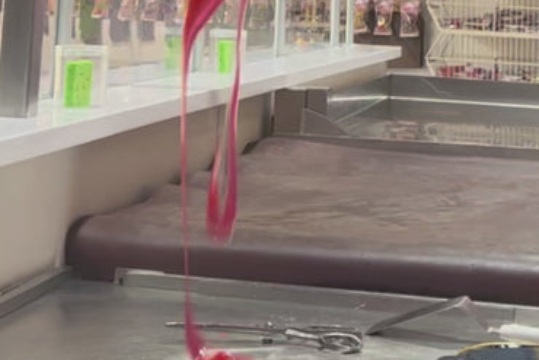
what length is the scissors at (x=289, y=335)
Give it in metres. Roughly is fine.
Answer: 0.2 meters
